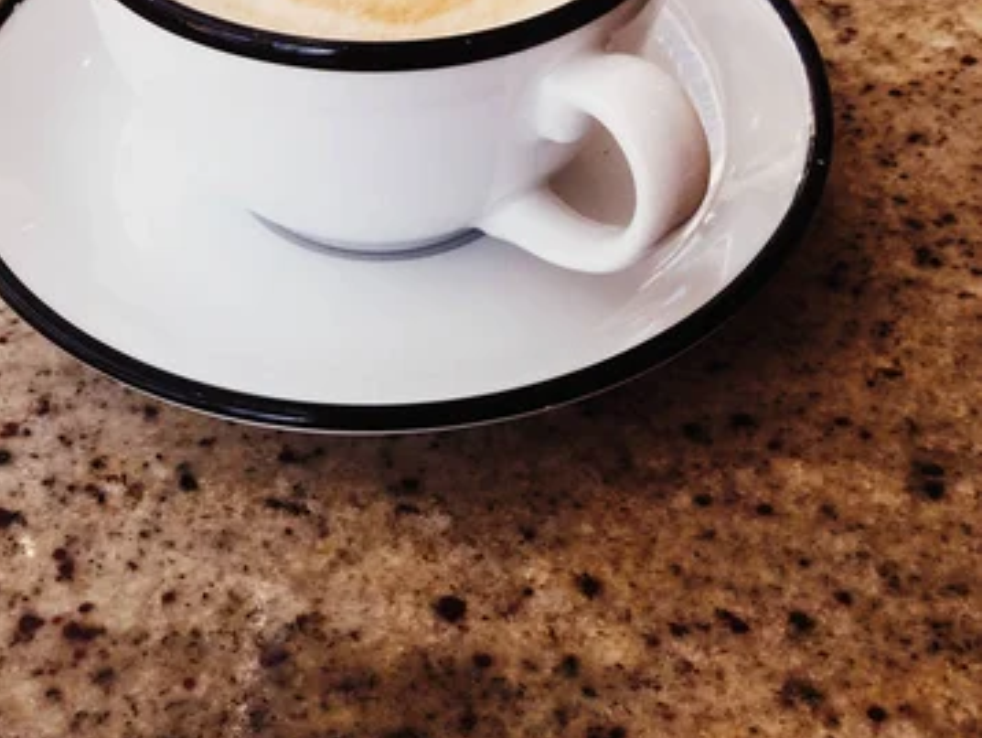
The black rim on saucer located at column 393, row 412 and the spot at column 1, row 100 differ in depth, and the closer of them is the black rim on saucer located at column 393, row 412.
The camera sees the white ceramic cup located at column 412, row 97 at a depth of 36.2 centimetres.
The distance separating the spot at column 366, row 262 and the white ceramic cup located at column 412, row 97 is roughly 5.0 centimetres.
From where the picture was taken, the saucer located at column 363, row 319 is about 39.1 centimetres away.
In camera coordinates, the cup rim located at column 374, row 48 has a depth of 35.6 centimetres.
